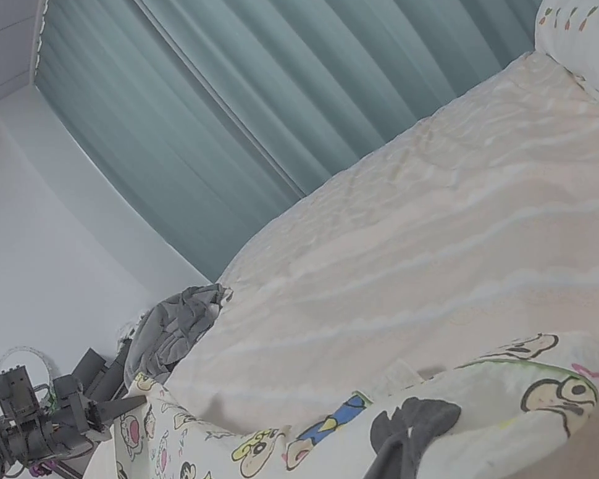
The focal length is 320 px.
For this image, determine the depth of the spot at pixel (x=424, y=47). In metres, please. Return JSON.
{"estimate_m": 1.08}

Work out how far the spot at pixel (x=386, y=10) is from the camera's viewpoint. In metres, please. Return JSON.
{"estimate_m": 1.07}

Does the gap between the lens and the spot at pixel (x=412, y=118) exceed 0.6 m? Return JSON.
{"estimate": true}

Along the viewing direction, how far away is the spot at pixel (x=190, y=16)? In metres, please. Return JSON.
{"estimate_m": 1.49}

